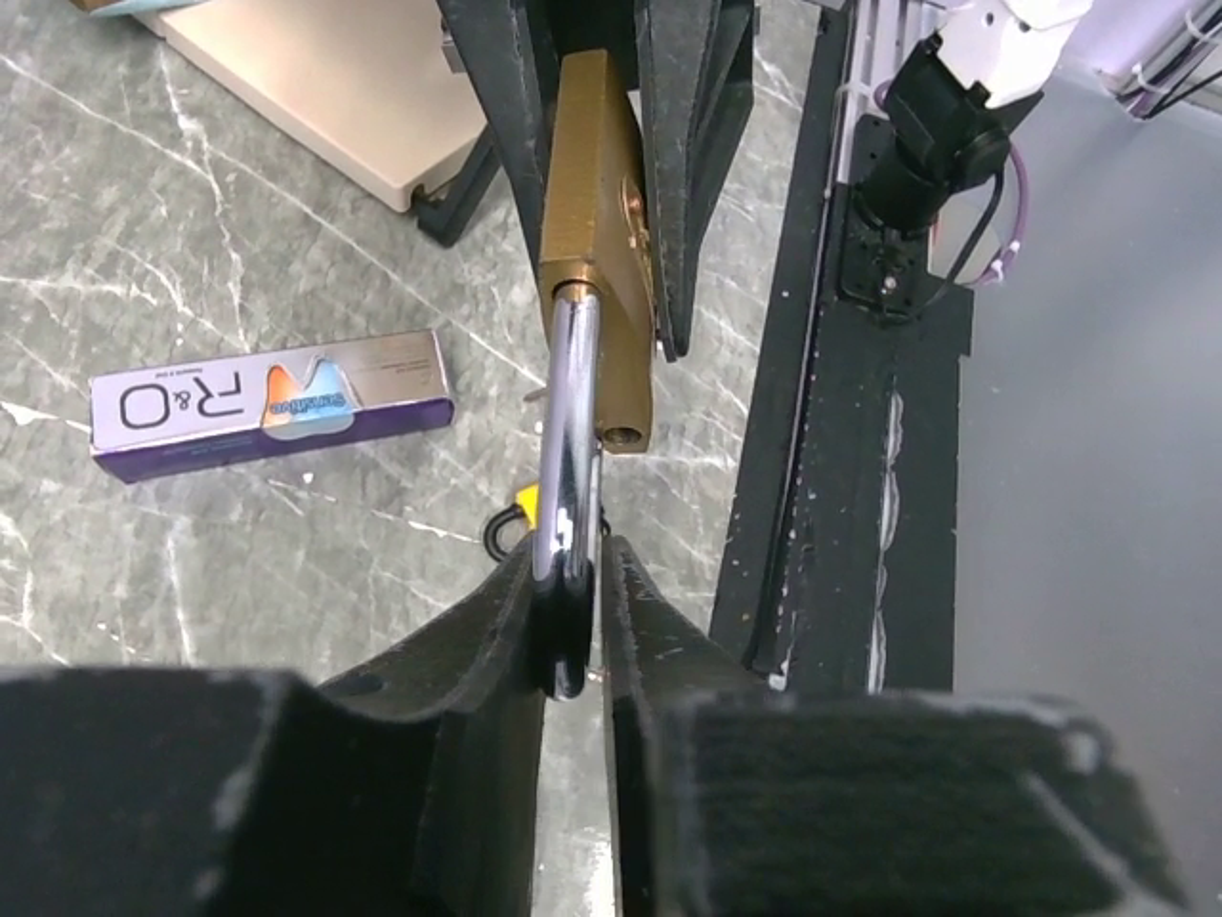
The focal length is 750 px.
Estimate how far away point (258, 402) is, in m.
0.41
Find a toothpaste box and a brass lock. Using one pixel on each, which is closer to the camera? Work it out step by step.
Toothpaste box: at (256, 405), depth ≈ 41.0 cm
Brass lock: at (596, 234), depth ≈ 12.1 cm
Comparison: 12.1 < 41.0
Closer to the camera: brass lock
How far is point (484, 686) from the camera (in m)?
0.08
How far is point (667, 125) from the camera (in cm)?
14.0
